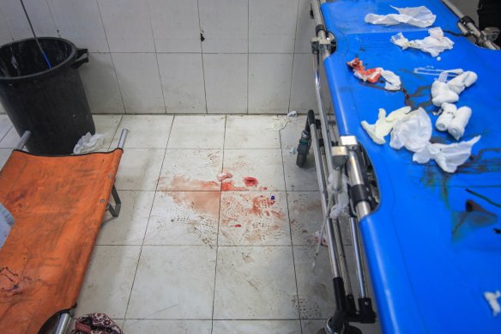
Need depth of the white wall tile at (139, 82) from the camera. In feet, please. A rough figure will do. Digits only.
7
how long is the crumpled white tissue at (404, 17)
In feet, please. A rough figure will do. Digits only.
1
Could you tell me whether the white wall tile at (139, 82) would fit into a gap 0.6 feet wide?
no
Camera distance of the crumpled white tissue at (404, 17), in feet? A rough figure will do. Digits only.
5
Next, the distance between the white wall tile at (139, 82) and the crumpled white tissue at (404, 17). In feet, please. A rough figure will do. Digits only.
5
